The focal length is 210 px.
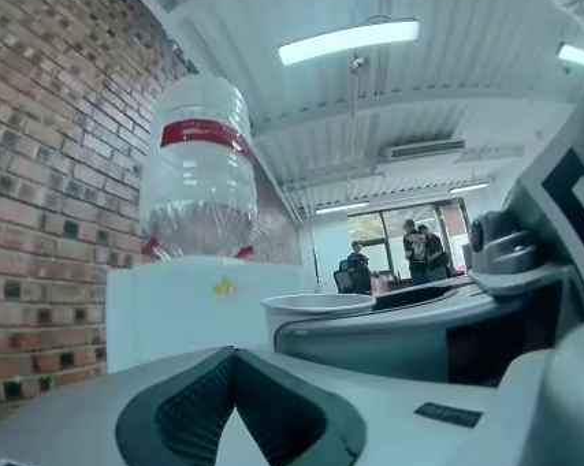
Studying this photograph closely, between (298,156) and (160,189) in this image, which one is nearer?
(160,189)

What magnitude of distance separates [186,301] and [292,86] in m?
2.490

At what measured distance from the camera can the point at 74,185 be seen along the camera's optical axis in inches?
14.44

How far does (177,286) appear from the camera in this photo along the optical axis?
18.9 cm

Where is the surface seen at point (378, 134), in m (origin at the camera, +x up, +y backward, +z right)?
(1.466, -3.002, 1.347)

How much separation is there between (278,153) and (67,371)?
327.2cm

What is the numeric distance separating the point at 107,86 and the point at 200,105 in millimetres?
591

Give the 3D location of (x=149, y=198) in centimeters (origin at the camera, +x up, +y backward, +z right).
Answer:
(5.9, -28.4, -22.9)

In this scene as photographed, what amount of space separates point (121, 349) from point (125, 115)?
85.6 cm

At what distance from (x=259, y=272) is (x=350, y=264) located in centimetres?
306.4

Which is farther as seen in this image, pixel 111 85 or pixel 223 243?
pixel 111 85

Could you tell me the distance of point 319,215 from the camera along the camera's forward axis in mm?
4361

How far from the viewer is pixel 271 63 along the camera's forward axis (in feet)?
5.609

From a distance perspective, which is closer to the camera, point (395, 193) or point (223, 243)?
point (223, 243)

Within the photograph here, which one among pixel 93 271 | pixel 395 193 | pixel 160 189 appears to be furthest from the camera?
pixel 395 193

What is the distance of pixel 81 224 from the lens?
38.2 cm

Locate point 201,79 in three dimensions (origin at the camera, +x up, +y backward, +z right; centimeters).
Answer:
(34.6, -36.8, -18.1)

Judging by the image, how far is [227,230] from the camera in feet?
1.074

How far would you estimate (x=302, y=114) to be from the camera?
2397 mm

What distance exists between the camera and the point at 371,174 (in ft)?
11.958

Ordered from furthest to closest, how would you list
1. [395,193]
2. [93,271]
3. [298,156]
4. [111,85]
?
[395,193]
[298,156]
[111,85]
[93,271]

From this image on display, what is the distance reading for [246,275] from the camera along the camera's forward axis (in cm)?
23.5

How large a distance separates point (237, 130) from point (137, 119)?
0.631 metres
